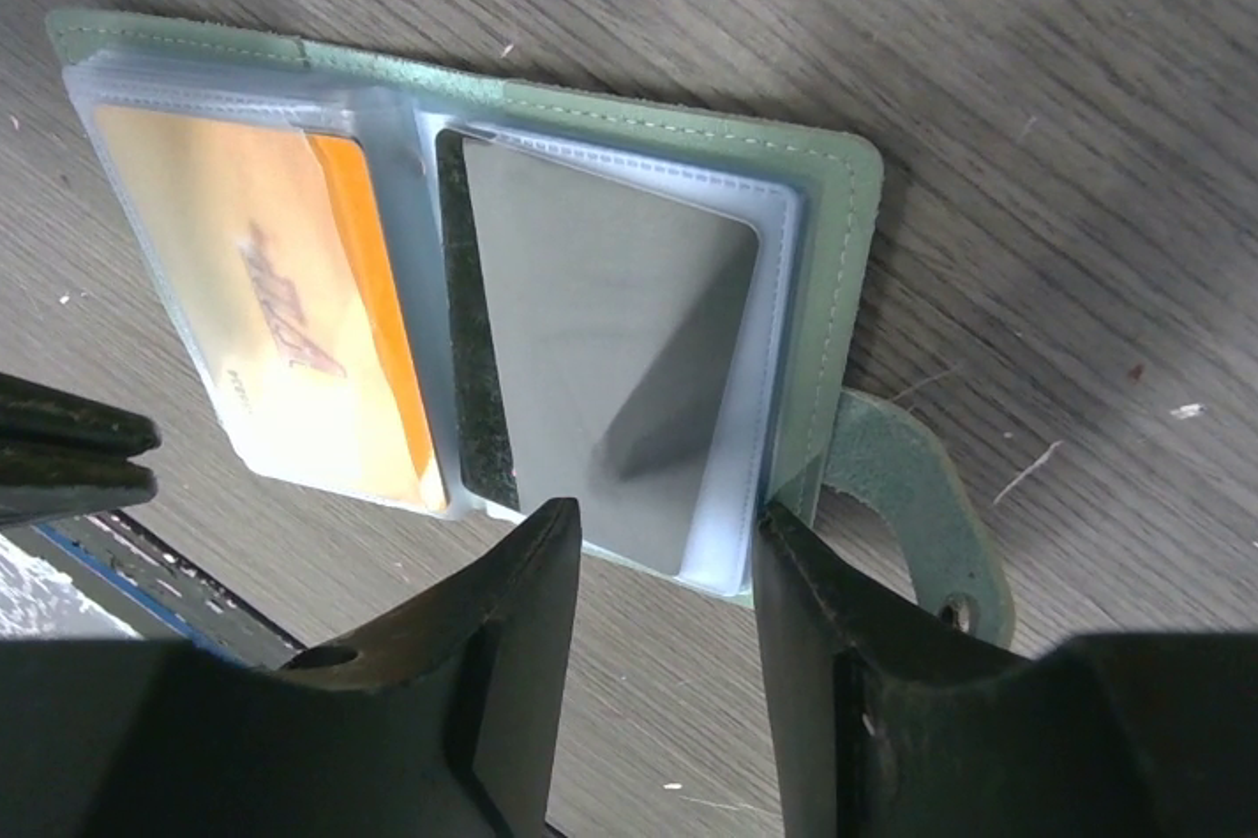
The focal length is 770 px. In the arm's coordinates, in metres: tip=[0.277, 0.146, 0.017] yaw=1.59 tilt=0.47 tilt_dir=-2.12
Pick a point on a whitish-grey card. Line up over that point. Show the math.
Whitish-grey card: at (618, 369)
Going straight down, the gripper lands at: (666, 509)
Offset right in the image ≈ -0.008 m
Offset up in the image ≈ 0.031 m
Image right, in the arm's axes = (cos(yaw), sin(yaw)) = (cos(1.59), sin(1.59)) = (-0.019, 1.000)
Image up, in the arm's axes = (-sin(yaw), cos(yaw)) = (-1.000, -0.019)
Move = offset right × image right + offset up × image up = -0.008 × (-0.019, 1.000) + 0.031 × (-1.000, -0.019) = (-0.031, -0.009) m
New position = tip + move = (0.277, 0.146) + (-0.031, -0.009) = (0.246, 0.137) m
Length of the move = √((-0.031)² + (-0.009)²) = 0.032 m
Lined up to begin with (within 0.02 m)? 0.032 ≥ 0.02, so no
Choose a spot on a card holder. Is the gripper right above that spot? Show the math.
Card holder: at (830, 203)
Going straight down, the gripper lands at: (666, 509)
Offset right in the image ≈ 0.024 m
Offset up in the image ≈ 0.066 m
Image right, in the arm's axes = (cos(yaw), sin(yaw)) = (cos(1.59), sin(1.59)) = (-0.019, 1.000)
Image up, in the arm's axes = (-sin(yaw), cos(yaw)) = (-1.000, -0.019)
Move = offset right × image right + offset up × image up = 0.024 × (-0.019, 1.000) + 0.066 × (-1.000, -0.019) = (-0.066, 0.023) m
New position = tip + move = (0.277, 0.146) + (-0.066, 0.023) = (0.211, 0.169) m
Length of the move = √((-0.066)² + 0.023²) = 0.070 m
Lined up (within 0.02 m)? 0.070 ≥ 0.02, so no
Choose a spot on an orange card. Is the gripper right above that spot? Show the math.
Orange card: at (292, 329)
Going straight down, the gripper lands at: (666, 509)
Offset right in the image ≈ -0.075 m
Offset up in the image ≈ 0.029 m
Image right, in the arm's axes = (cos(yaw), sin(yaw)) = (cos(1.59), sin(1.59)) = (-0.019, 1.000)
Image up, in the arm's axes = (-sin(yaw), cos(yaw)) = (-1.000, -0.019)
Move = offset right × image right + offset up × image up = -0.075 × (-0.019, 1.000) + 0.029 × (-1.000, -0.019) = (-0.028, -0.076) m
New position = tip + move = (0.277, 0.146) + (-0.028, -0.076) = (0.249, 0.070) m
Length of the move = √((-0.028)² + (-0.076)²) = 0.081 m
Lined up (within 0.02 m)? 0.081 ≥ 0.02, so no
